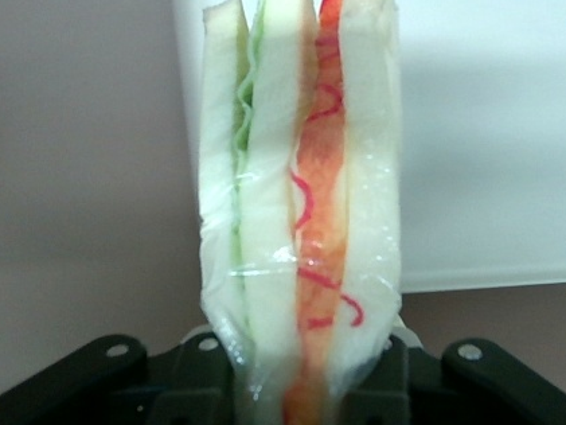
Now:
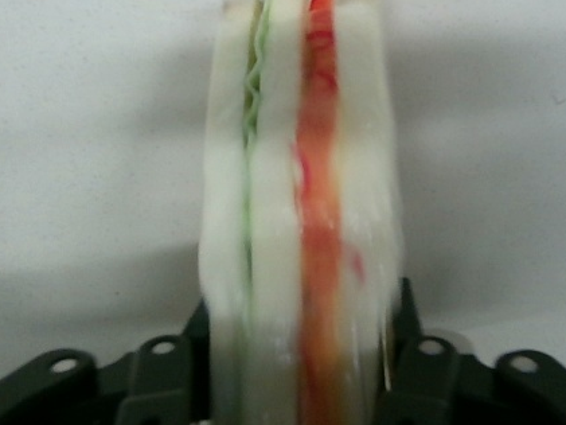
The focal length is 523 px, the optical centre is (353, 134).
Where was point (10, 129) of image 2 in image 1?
hidden
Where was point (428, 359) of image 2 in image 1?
on the gripper
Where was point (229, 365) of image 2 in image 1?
moved
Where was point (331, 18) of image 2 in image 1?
moved
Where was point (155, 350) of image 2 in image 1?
on the gripper
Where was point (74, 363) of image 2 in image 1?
on the gripper
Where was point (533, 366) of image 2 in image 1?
on the gripper
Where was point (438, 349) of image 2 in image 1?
on the gripper
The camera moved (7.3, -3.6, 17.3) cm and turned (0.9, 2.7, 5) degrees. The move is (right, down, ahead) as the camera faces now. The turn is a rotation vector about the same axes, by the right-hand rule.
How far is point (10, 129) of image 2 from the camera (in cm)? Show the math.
In image 1: hidden, so can't triangulate
Estimated depth ≈ 17.3 cm
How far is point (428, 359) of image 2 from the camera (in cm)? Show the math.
In image 1: it moves with the camera, so can't triangulate
Estimated depth ≈ 11.1 cm
